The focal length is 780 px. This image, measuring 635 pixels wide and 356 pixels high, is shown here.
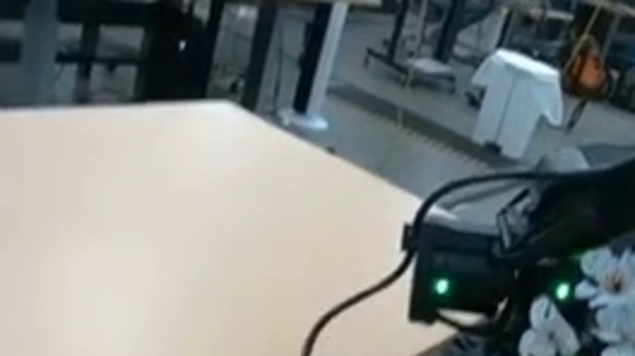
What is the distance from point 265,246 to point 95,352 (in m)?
0.32

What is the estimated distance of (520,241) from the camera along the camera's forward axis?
0.50 meters

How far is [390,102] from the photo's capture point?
5365 mm

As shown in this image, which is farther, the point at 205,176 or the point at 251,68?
the point at 251,68

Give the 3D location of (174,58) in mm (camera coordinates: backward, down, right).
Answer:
(-3623, -512, -613)

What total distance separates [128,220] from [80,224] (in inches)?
2.39

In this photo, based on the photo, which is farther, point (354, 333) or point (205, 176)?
point (205, 176)

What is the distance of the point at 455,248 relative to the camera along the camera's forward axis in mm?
522

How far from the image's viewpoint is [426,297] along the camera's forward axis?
0.53 meters

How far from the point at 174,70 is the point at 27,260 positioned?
289.1 cm

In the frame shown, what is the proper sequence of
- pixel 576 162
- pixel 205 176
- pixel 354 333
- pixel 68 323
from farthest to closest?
pixel 205 176
pixel 354 333
pixel 68 323
pixel 576 162

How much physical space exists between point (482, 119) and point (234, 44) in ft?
5.88

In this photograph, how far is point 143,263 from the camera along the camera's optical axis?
0.87 meters

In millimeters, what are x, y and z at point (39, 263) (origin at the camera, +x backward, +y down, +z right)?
(-823, 88, -277)

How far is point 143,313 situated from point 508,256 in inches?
15.94

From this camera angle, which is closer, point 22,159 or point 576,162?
point 576,162

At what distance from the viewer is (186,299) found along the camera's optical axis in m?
0.82

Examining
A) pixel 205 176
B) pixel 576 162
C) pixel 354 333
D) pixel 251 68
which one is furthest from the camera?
pixel 251 68

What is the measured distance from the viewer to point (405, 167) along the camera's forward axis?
164.59 inches

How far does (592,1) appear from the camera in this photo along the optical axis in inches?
216.77

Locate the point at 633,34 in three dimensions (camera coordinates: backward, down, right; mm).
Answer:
(-5405, -1017, 2236)

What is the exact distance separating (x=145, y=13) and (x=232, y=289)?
9.689 ft

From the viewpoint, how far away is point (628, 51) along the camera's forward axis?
5.41m
